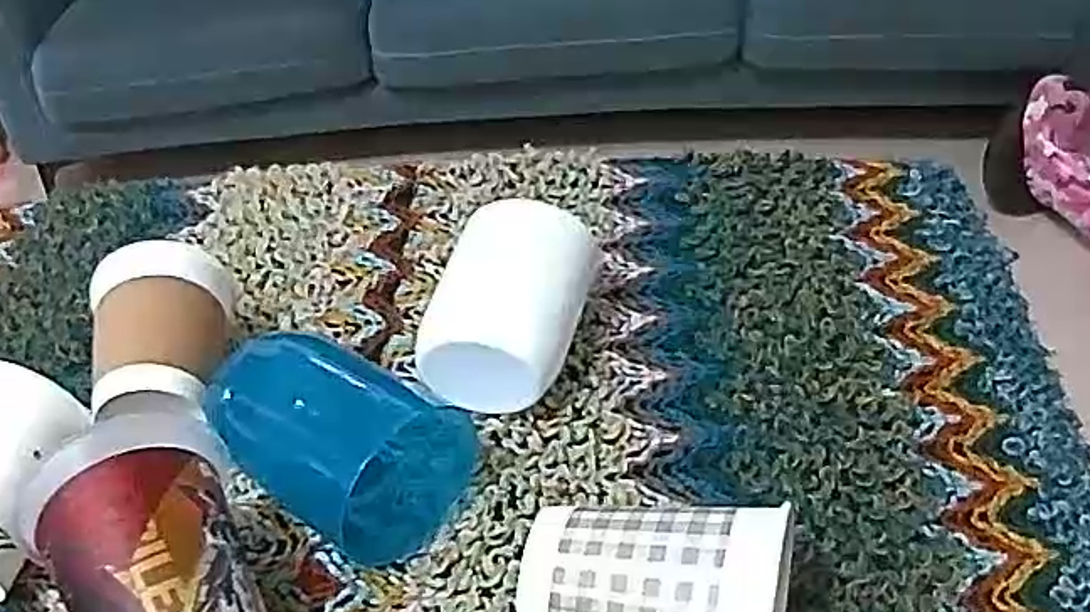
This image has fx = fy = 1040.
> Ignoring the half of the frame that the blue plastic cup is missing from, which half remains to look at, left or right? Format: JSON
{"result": "left"}
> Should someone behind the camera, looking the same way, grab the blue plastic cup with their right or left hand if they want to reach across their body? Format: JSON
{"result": "right"}
